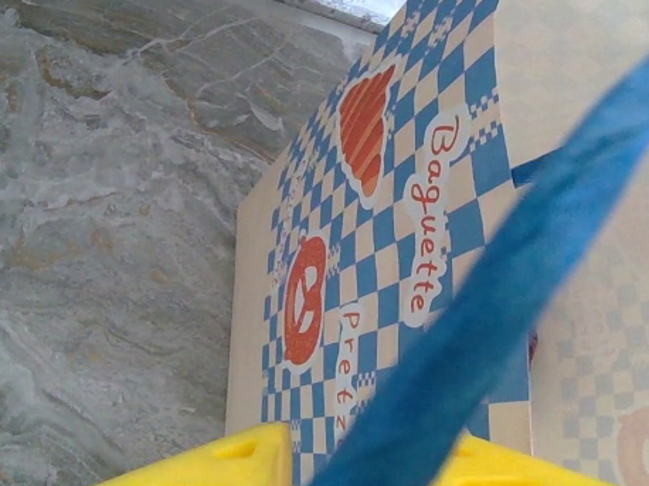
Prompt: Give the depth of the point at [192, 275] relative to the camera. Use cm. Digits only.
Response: 37.4

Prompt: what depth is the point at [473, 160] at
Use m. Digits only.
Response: 0.133

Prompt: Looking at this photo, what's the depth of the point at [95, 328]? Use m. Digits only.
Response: 0.342

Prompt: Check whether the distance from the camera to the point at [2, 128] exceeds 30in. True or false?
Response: False.

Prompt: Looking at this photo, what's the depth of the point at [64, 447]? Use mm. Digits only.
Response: 317

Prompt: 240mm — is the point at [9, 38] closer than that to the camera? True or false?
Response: False.

